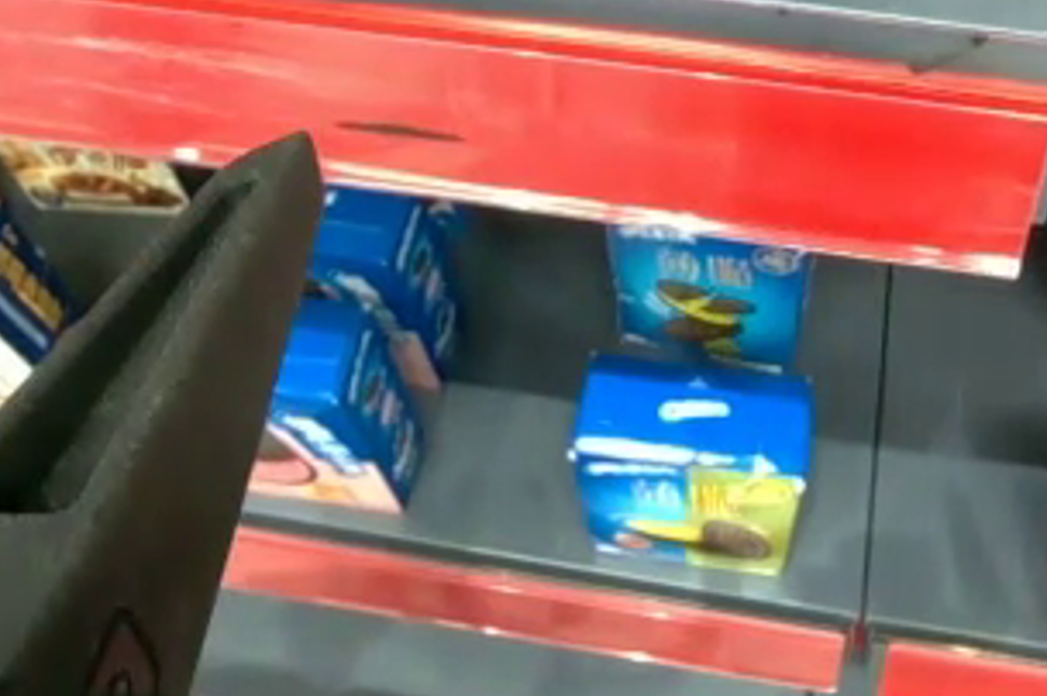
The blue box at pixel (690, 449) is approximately 97 mm in width.
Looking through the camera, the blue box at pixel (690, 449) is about 471 mm away.
